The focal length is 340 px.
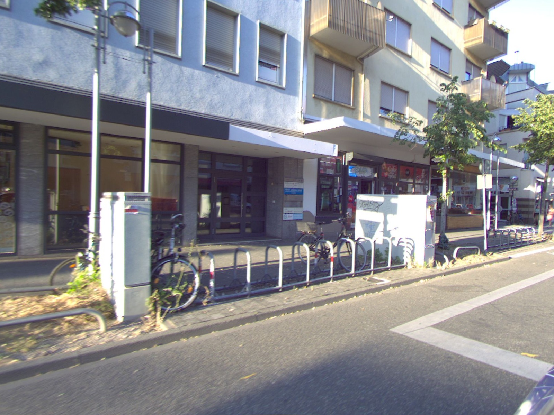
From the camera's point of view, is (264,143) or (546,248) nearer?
(264,143)

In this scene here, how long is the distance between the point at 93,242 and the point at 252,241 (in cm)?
595

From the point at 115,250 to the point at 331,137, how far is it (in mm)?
8289

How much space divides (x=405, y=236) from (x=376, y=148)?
7191 millimetres

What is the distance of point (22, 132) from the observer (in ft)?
23.7

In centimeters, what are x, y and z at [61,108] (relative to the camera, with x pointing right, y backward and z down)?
(-387, -620, -172)

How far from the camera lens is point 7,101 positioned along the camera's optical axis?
224 inches

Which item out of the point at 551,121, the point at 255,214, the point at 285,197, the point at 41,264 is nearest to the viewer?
the point at 41,264

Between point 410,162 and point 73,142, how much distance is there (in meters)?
13.9

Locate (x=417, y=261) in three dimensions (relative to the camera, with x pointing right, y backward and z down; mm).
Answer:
(3260, -7950, 1212)

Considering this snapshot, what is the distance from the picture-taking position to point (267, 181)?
1225 centimetres

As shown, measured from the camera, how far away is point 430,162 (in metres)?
17.2

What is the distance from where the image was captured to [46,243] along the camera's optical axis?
24.8 feet

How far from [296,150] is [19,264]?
23.7 feet

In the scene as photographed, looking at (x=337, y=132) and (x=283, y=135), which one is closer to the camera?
(x=283, y=135)

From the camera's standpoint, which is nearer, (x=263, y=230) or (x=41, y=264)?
(x=41, y=264)

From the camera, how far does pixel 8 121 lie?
23.3ft

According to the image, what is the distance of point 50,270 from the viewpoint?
6.26m

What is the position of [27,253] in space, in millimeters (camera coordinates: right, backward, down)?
(-5288, -7375, 939)

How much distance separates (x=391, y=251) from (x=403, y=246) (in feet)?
1.52

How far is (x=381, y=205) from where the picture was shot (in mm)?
8812

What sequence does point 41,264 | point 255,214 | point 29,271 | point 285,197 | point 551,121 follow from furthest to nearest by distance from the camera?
point 551,121, point 255,214, point 285,197, point 41,264, point 29,271

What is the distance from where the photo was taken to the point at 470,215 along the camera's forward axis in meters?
19.9
